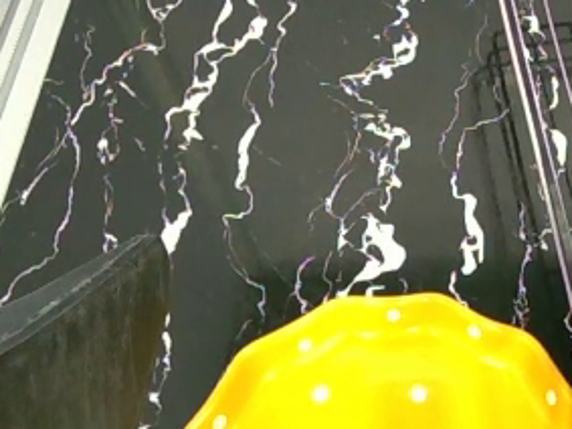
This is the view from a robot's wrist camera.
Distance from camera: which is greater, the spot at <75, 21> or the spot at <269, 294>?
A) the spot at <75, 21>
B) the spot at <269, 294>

A)

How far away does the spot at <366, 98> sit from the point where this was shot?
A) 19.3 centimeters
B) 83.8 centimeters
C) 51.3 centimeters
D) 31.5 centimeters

C)

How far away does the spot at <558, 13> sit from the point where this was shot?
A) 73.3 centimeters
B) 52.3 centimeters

B)

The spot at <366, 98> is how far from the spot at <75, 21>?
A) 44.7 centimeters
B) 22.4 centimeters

B)

